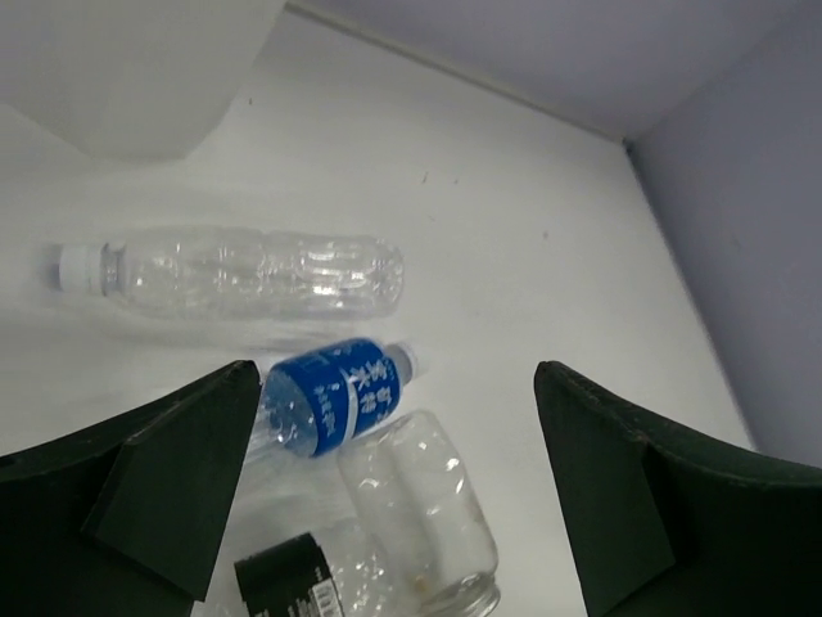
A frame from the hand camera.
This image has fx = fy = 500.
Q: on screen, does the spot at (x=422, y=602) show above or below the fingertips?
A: below
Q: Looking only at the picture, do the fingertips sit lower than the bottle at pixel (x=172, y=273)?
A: yes
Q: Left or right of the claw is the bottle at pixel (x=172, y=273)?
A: left
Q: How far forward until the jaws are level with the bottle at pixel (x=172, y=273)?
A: 15.4cm
